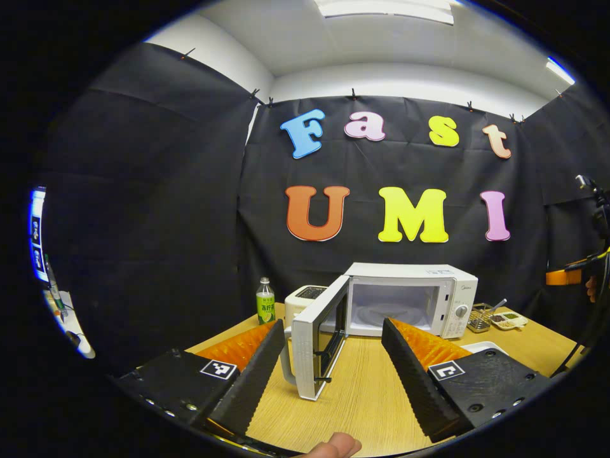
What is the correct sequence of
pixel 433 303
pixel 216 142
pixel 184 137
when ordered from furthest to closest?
1. pixel 216 142
2. pixel 184 137
3. pixel 433 303

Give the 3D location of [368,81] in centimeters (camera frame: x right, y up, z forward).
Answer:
(37.9, 117.9, 101.5)

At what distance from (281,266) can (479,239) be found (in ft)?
3.314

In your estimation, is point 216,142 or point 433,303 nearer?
point 433,303

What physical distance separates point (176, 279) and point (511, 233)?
1660 mm

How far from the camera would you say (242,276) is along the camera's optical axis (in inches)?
41.62

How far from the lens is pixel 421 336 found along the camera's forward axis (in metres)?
0.100

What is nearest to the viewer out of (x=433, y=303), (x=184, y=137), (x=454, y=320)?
(x=454, y=320)

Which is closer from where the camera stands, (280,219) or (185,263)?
(185,263)

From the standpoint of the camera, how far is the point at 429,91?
0.878 m

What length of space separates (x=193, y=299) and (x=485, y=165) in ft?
5.542

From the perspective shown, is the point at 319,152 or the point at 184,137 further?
the point at 319,152

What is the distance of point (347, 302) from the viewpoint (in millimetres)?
535

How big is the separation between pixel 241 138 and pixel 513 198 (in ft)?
5.296

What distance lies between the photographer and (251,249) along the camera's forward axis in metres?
1.070

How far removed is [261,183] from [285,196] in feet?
0.588

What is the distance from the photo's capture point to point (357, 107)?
99.3 cm

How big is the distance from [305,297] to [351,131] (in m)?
0.966

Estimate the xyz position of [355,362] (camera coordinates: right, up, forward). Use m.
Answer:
(0.107, -0.377, 0.393)

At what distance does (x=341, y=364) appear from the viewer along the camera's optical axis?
385mm

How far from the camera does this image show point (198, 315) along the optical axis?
80.5 cm

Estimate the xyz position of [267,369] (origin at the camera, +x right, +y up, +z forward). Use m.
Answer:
(-0.029, -0.097, 0.096)

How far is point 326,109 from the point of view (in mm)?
1045
